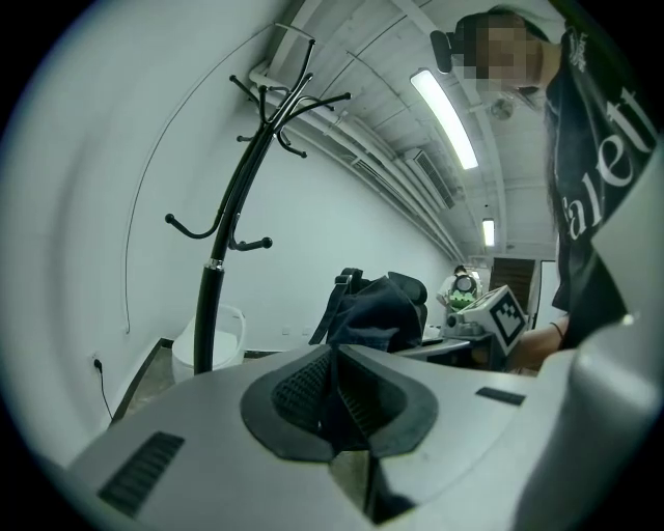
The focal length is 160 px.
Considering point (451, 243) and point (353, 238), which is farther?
point (451, 243)

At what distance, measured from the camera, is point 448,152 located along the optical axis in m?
1.388

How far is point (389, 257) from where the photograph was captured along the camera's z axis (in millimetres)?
2559

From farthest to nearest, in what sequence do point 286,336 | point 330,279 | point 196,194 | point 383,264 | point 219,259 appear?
1. point 383,264
2. point 330,279
3. point 286,336
4. point 196,194
5. point 219,259

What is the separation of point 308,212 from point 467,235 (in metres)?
4.071

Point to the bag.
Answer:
(376,306)

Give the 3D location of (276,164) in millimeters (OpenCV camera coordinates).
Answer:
(-619, -1121, 1495)

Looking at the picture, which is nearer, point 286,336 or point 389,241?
point 286,336

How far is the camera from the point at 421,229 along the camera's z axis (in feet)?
10.098

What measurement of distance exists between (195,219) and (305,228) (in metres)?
1.109

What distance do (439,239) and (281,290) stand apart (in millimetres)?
3812

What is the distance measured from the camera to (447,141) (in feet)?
4.111

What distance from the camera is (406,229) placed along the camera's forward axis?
9.245 feet

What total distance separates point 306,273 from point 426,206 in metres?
2.383

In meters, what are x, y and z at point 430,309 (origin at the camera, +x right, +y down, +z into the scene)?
(2.473, 1.113, 3.539)

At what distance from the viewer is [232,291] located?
1.332 metres

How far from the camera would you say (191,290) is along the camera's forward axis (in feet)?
3.647

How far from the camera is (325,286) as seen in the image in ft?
6.222
